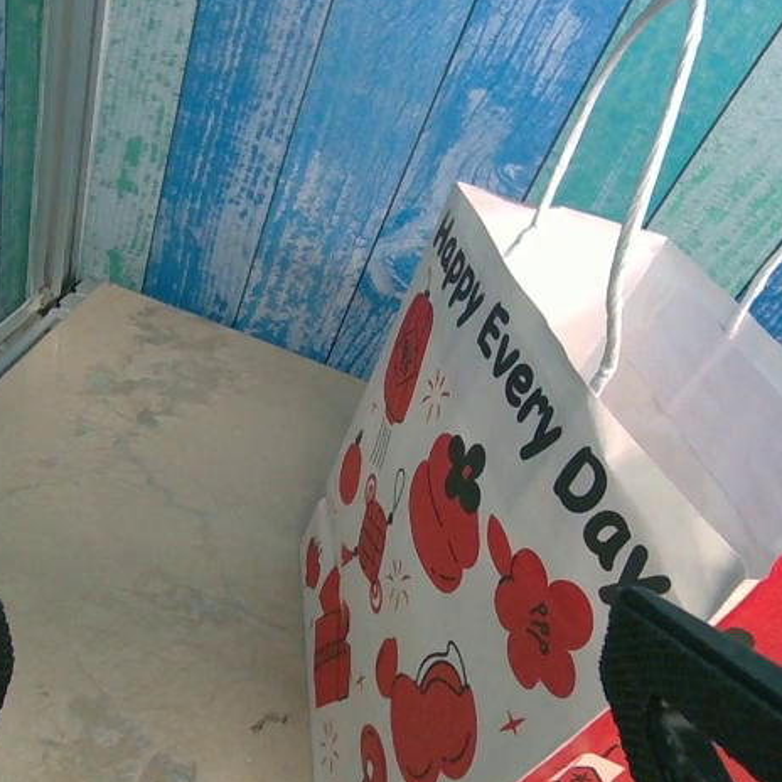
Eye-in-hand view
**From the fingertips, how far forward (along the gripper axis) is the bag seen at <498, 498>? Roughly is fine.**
103 mm

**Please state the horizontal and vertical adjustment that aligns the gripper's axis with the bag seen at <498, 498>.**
Right by 62 mm, down by 51 mm

